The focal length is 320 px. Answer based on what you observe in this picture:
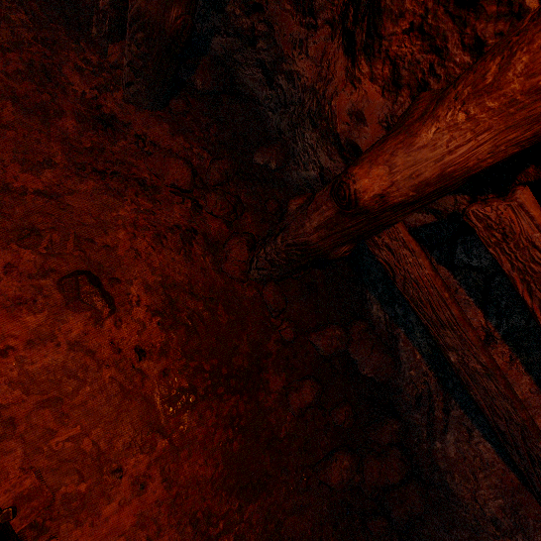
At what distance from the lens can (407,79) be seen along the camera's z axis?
5.47 feet

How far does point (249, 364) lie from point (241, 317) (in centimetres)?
31

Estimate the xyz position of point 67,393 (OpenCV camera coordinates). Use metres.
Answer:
(-1.00, 0.60, 1.57)

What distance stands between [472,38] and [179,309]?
2013 millimetres

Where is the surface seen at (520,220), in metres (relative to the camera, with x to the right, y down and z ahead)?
(1.01, -0.21, 1.30)

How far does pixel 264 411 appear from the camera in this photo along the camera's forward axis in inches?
82.6

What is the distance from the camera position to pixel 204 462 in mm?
1785

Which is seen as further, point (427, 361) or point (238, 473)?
point (427, 361)

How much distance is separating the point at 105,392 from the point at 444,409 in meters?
2.32

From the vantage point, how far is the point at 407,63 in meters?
1.62

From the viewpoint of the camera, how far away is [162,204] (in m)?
2.17

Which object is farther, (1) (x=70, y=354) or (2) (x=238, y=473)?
(2) (x=238, y=473)

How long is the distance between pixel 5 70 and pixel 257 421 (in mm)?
2649

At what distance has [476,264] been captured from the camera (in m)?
2.00

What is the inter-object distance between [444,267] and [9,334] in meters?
2.54

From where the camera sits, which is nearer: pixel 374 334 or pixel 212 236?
pixel 212 236

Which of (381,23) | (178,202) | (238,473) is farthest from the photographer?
(178,202)

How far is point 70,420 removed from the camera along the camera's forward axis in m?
1.53

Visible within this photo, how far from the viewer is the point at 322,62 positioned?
7.11ft

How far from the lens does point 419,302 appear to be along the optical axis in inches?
71.6

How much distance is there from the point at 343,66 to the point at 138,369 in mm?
2182

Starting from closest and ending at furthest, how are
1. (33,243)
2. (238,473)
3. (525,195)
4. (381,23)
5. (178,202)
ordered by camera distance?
(525,195) < (381,23) < (33,243) < (238,473) < (178,202)

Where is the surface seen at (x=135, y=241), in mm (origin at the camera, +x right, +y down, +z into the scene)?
(-845, -186, 1958)
